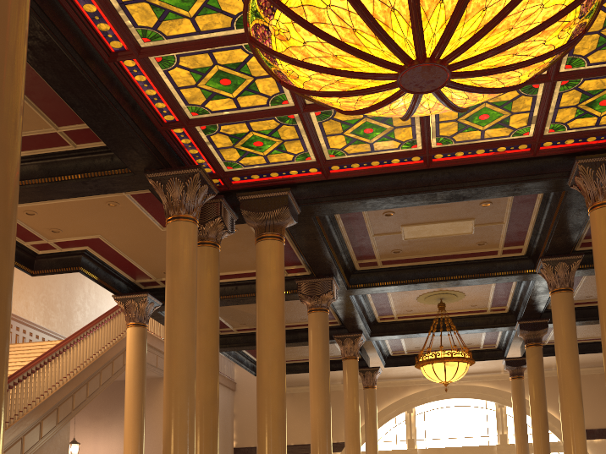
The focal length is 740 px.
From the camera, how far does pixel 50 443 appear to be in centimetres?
1331

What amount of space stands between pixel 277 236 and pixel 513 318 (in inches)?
338

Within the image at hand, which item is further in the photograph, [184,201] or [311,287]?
[311,287]

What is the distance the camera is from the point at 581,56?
7271 mm

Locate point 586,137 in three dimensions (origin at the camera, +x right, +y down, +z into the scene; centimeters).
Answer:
(321, -100, 859)

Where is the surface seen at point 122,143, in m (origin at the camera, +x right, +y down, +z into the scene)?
(-1.88, -0.84, 8.01)

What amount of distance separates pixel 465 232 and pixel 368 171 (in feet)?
9.24

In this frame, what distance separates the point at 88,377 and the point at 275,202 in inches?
315

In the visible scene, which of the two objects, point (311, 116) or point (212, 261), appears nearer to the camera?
point (311, 116)

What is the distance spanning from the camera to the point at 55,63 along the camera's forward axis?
6.72 meters

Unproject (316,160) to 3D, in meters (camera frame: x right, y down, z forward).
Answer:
(0.16, -0.77, 9.03)

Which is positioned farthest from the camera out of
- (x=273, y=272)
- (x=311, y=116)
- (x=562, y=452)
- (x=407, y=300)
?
(x=562, y=452)

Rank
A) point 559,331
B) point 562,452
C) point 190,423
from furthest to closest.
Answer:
point 562,452, point 559,331, point 190,423

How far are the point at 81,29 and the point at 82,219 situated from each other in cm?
438

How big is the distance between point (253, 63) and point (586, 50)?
3.09m

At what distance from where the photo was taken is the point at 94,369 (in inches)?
601

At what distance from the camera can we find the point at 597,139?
878 cm

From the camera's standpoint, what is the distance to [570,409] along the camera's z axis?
10814 millimetres

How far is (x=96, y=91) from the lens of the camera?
23.4ft

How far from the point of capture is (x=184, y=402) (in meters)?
7.71

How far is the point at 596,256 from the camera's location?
327 inches

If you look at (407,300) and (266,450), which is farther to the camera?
(407,300)

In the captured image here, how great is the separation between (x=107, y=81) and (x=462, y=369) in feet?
30.0
